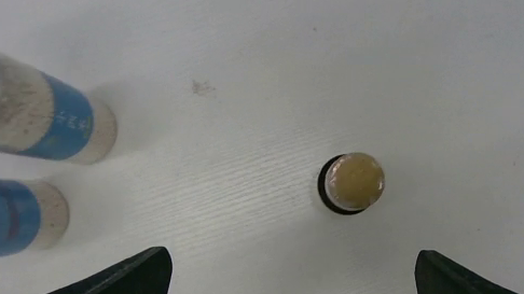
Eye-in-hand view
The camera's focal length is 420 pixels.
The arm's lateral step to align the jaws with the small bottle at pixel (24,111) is 16 centimetres to the left.
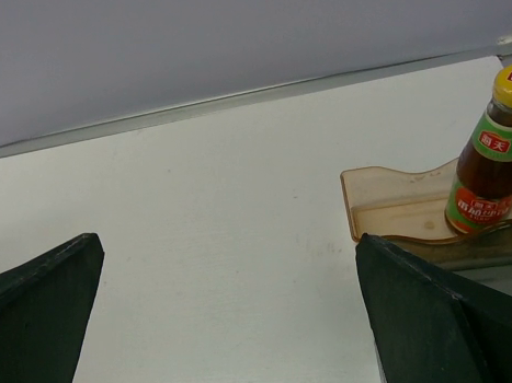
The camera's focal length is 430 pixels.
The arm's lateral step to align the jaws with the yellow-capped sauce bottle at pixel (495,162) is 20 centimetres to the right.
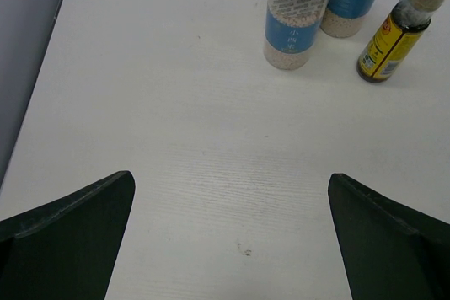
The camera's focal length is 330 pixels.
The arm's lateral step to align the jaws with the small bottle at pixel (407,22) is 15 centimetres to the right.
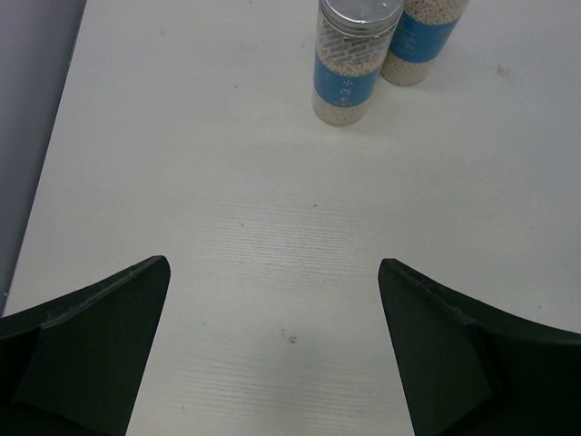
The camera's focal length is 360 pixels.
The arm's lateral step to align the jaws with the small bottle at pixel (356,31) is 5 centimetres to the right.
